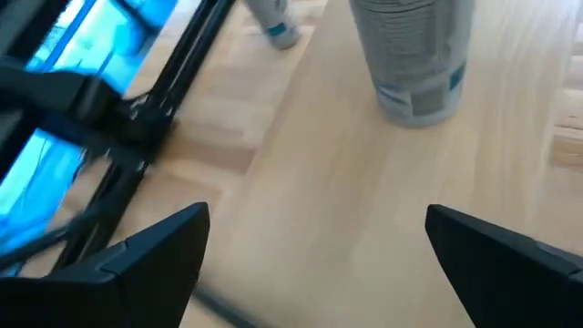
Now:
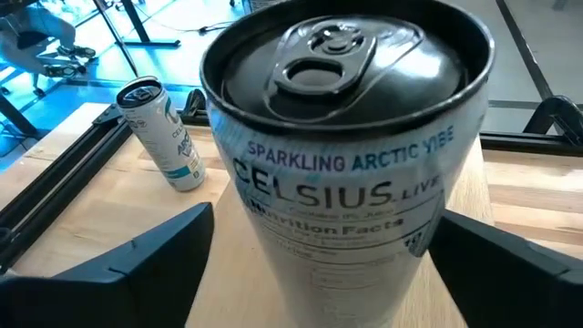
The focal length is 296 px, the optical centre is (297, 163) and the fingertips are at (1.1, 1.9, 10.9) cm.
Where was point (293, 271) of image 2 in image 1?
[365, 23]
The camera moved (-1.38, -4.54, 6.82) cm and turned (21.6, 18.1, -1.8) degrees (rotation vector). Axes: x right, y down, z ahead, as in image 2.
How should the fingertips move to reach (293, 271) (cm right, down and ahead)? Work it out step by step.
Match in image 1: (365, 23)
Lens distortion: small
Corrected for the turn = (365, 23) rotated by (-21.6, -18.1, 1.8) degrees = (270, 147)
Disparity in y = 147 - 271 = -124 px
Pixels from centre = 147 - 163 = -16 px
Depth = (focal length · move down - pixels from centre · move ahead) / disparity = (296 · (-4.54) - (-16) · 6.82) / (-124) = (-1343.84 - (-109.12)) / (-124) = -1234.72 / (-124) = 10.0 cm
Right of the camera = (x - centre x) · depth / focal length = (293 - 297) · 10.0 / 296 = -0.1 cm
Down from the camera = (y - centre y) · depth / focal length = (271 - 163) · 10.0 / 296 = 3.6 cm
From the fingertips = (right, down, depth) - fingertips = (-0.1, 3.6, 10.0) - (1.1, 1.9, 10.9) = (-1.2, 1.7, -0.9) cm
Between the fingers? maybe
